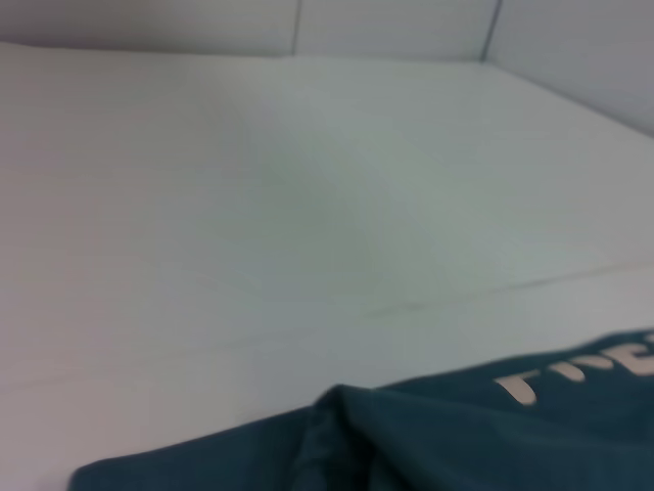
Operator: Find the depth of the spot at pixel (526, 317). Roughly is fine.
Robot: Its depth is about 42 cm.
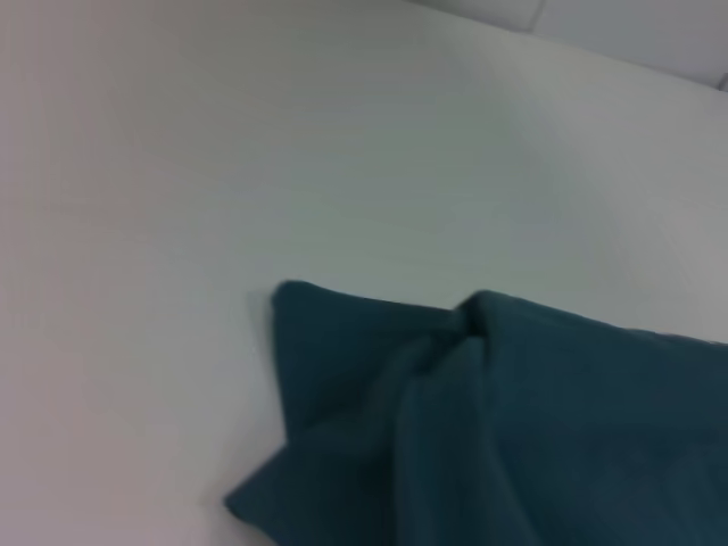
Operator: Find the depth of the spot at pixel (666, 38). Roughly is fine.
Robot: Its depth is about 105 cm.
